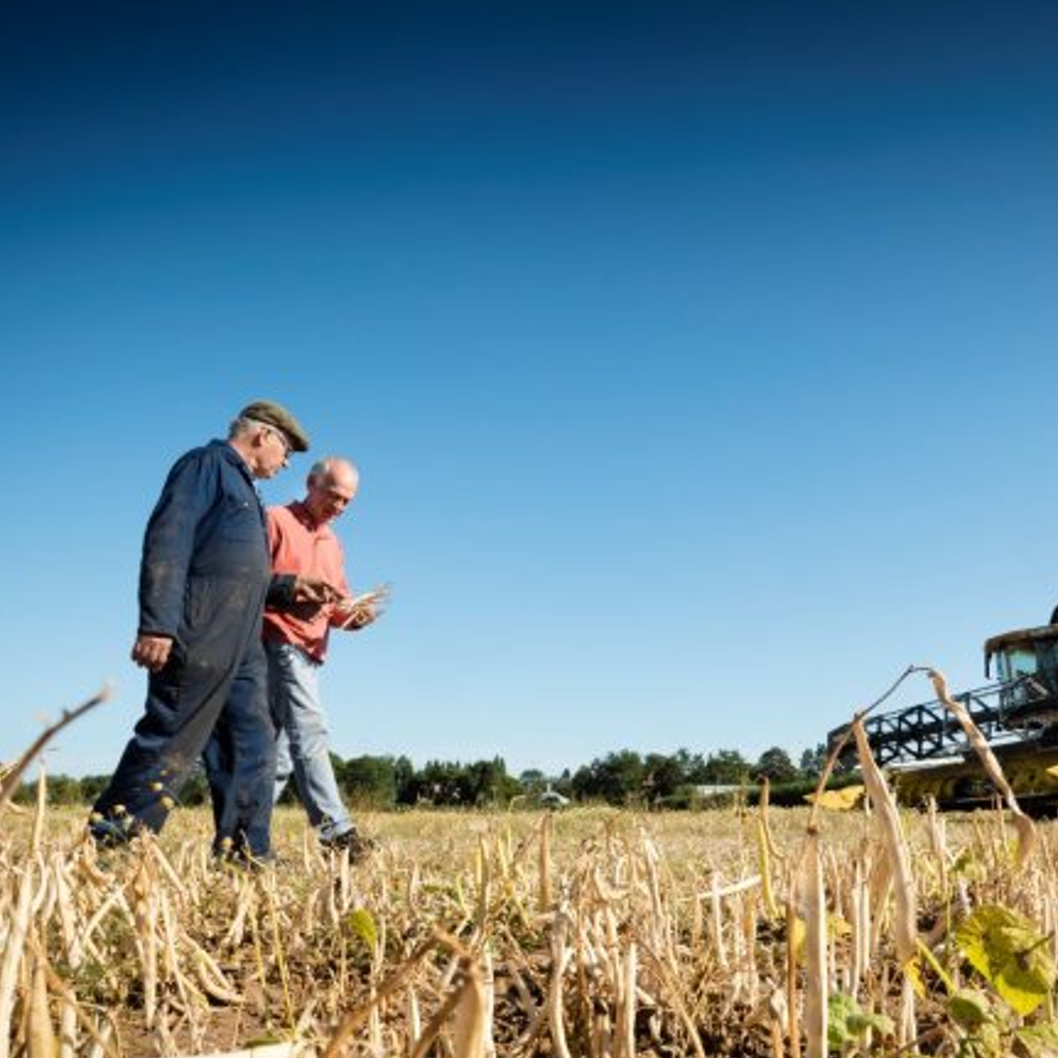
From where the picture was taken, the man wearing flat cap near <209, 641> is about 479 centimetres away.
